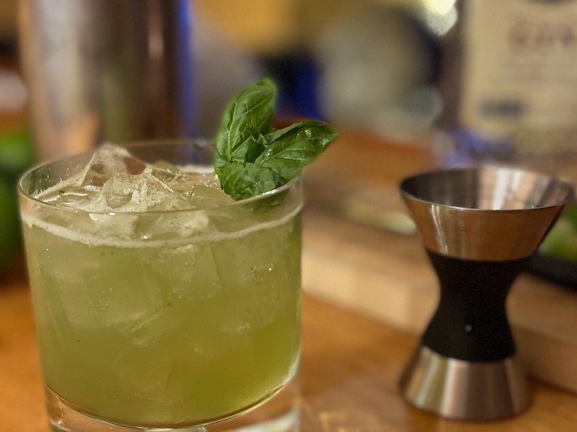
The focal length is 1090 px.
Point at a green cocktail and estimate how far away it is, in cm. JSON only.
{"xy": [162, 321], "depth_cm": 33.9}
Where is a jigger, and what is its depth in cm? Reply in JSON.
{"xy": [476, 284], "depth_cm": 38.4}
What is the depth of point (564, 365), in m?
0.41
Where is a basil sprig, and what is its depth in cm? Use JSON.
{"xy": [261, 145], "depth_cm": 35.4}
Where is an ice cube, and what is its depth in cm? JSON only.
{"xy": [142, 194], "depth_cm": 34.4}
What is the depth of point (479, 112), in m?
0.60
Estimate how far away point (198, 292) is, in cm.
33.8
